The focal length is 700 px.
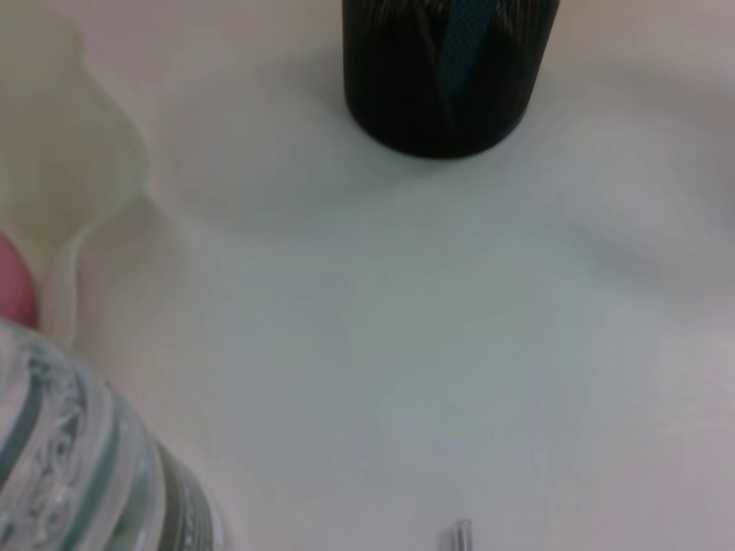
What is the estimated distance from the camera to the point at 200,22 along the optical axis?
33.3 cm

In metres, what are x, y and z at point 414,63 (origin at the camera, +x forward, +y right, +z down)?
(0.252, 0.020, -0.077)

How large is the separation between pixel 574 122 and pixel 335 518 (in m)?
0.19

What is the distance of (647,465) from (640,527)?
20 mm

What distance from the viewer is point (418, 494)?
22.5 cm

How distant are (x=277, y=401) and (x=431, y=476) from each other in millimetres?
58

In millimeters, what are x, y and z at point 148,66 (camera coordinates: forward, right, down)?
(318, -95, -96)

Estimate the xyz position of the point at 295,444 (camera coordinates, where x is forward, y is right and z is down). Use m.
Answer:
(0.233, -0.021, 0.056)

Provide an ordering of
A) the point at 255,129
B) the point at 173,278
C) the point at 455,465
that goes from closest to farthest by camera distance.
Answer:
the point at 455,465 < the point at 173,278 < the point at 255,129

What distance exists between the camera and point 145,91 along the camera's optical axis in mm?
310

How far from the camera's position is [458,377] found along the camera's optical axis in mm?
245

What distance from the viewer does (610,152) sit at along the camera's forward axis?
0.29 meters

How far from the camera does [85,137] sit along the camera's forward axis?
0.28 meters

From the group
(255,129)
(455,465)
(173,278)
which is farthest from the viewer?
(255,129)

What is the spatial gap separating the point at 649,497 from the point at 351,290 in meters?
0.12

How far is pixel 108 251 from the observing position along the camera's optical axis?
27.0 cm

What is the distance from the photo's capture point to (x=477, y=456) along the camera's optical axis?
0.758 ft

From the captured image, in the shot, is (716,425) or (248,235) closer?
(716,425)

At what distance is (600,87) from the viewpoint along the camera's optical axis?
312 millimetres

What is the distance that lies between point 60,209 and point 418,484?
171 millimetres

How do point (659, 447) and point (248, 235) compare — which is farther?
point (248, 235)

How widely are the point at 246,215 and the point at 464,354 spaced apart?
0.334ft

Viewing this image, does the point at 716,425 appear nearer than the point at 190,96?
Yes
